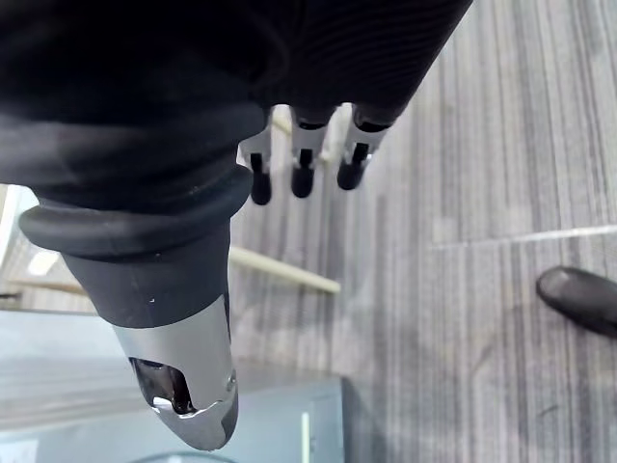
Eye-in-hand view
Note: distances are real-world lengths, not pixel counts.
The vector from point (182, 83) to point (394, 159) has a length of 676 mm.
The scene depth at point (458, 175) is 557 mm.
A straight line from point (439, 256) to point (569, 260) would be 182 mm long.
